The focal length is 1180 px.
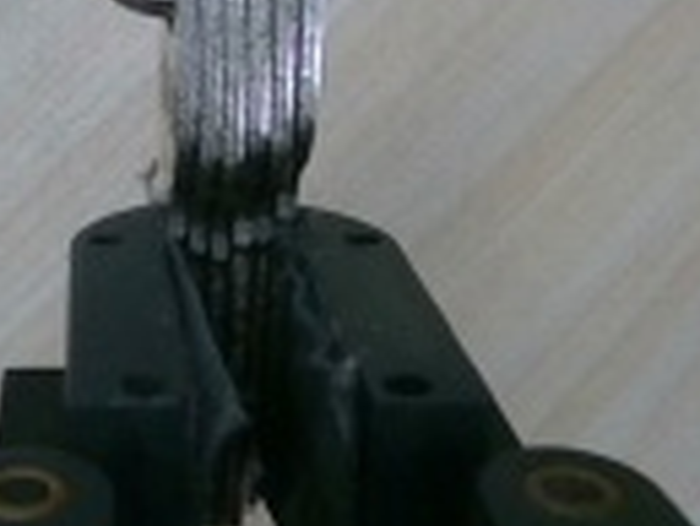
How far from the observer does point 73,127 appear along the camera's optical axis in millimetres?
158

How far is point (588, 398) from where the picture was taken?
0.165 metres

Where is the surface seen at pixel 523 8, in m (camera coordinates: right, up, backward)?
(0.023, 0.035, -0.169)

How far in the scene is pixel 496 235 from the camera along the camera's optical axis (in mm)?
165

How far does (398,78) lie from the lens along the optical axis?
16.5cm

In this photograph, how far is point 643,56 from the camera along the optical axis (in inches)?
6.72

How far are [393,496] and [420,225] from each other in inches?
3.36

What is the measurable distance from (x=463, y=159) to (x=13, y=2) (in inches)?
2.59

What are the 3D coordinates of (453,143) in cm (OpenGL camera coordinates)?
(1.3, 1.6, -16.5)

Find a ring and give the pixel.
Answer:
(241, 84)

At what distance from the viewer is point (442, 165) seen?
0.541 feet

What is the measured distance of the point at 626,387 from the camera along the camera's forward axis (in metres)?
0.166

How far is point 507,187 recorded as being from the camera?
166mm
